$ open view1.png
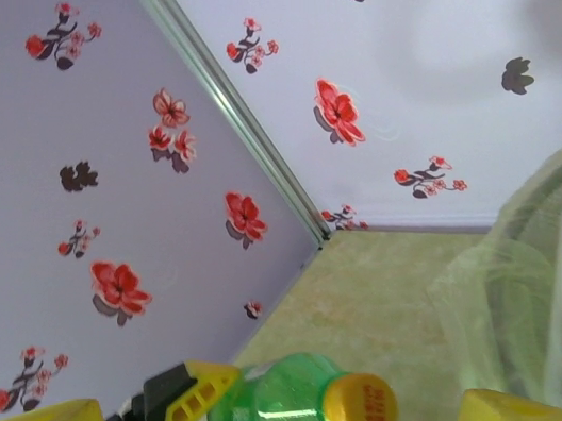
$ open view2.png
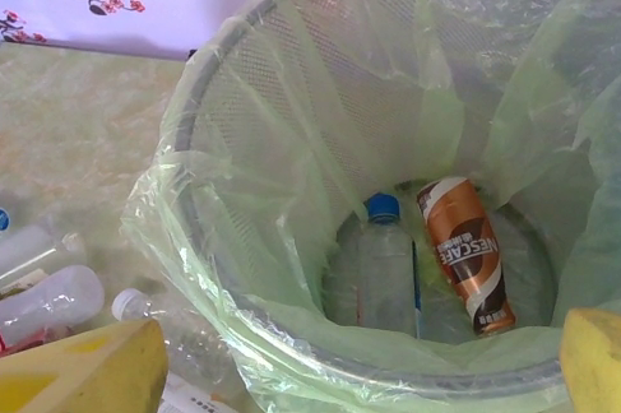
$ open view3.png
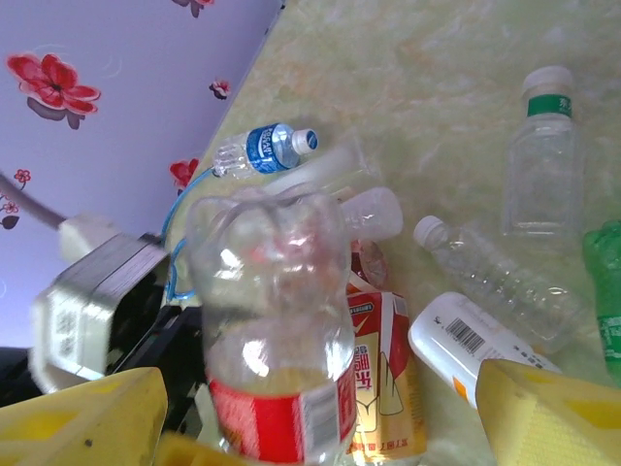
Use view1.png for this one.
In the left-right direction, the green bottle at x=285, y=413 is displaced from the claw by 0.2 inches right.
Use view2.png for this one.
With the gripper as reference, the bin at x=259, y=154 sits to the left.
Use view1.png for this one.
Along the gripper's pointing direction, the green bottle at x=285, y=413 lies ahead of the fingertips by 3.1 inches.
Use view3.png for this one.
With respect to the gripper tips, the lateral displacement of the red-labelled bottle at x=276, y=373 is 0.6 inches left.
